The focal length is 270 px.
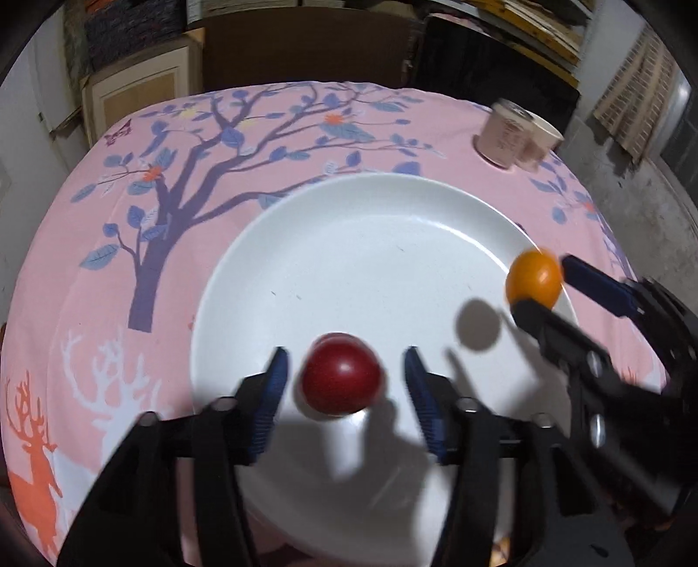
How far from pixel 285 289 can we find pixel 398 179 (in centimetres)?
11.6

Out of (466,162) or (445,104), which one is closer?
(466,162)

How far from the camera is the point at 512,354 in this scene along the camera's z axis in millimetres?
162

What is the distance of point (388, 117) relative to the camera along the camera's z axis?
30.8 cm

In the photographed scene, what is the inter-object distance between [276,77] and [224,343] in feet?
3.66

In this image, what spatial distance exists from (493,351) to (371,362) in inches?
4.12

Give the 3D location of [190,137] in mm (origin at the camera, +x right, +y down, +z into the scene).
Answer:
(-186, -181, 247)

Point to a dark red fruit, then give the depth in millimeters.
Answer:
(341, 378), 105 millimeters

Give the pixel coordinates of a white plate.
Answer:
(349, 244)

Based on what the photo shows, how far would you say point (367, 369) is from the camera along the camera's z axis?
0.11 metres

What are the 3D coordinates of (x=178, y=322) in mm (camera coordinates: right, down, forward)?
(-109, 23, 151)

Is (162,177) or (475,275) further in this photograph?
(162,177)

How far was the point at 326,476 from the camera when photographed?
4.56 inches

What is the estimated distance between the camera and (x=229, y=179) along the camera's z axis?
216mm

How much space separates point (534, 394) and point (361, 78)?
118.5cm

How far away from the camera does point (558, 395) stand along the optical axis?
13.6 cm

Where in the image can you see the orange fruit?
(533, 279)

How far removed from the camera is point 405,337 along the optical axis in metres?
0.16

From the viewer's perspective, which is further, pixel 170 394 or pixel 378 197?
pixel 378 197

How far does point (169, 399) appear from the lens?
0.13 metres
